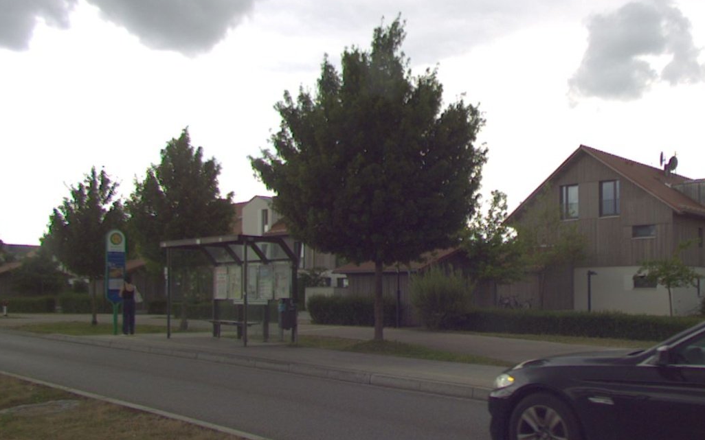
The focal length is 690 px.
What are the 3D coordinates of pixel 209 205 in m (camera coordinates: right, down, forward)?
(-4.80, -0.46, 24.39)

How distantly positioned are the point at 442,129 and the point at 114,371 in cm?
761

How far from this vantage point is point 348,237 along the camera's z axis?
577 inches

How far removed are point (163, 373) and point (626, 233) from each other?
32.5 meters

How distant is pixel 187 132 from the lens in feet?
82.4

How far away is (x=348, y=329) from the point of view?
24.5 m

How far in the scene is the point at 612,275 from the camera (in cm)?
3889

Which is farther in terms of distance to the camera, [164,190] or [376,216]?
[164,190]

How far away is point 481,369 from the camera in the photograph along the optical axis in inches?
454

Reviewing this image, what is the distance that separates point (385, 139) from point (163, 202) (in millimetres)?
11624

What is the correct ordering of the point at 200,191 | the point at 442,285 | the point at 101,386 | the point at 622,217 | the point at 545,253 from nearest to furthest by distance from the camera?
the point at 101,386 → the point at 442,285 → the point at 200,191 → the point at 545,253 → the point at 622,217

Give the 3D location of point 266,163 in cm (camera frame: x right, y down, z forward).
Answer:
(-180, -117, 1524)

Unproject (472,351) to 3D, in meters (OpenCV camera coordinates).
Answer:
(2.66, 2.85, 14.91)

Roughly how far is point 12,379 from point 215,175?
575 inches

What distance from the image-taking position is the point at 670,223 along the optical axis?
3642 cm

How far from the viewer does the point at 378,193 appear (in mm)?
14294

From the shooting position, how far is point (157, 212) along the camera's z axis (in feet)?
74.6

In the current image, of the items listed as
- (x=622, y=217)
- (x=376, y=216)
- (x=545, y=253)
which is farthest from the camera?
(x=622, y=217)

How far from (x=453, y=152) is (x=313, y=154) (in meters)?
3.16

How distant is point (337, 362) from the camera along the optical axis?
1268cm

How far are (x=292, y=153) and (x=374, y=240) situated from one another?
8.45ft

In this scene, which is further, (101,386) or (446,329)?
(446,329)

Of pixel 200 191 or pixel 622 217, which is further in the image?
pixel 622 217
